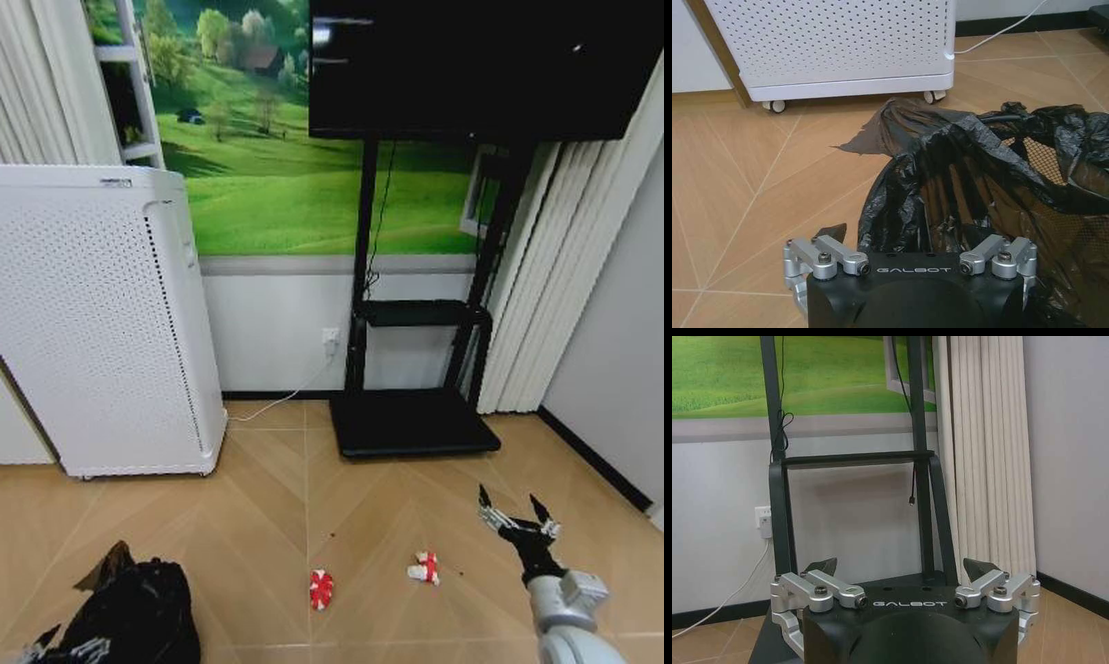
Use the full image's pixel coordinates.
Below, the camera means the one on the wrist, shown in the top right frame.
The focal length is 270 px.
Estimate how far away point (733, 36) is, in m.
0.641
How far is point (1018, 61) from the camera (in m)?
0.861
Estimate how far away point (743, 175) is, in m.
0.606
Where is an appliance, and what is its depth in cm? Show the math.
Position in the image: (836, 40)
Edges: (730, 51), (953, 51)
Apparent size = 953 − 730 = 223 px
Real size ≈ 55.3 cm
Distance from the camera = focal length × real size / apparent size = 270 × 55.3 / 223 = 67.0 cm
